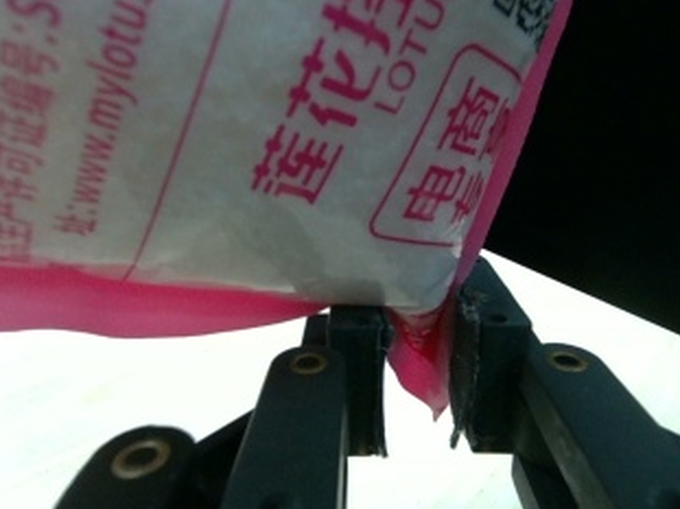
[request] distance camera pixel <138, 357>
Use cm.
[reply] 21.1 centimeters.
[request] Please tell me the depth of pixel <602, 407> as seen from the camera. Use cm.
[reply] 5.9 centimeters.
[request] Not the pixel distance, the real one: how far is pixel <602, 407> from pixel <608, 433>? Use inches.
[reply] 0.2 inches.
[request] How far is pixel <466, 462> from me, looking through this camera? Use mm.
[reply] 176 millimeters.
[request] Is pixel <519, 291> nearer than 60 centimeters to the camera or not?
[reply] Yes.
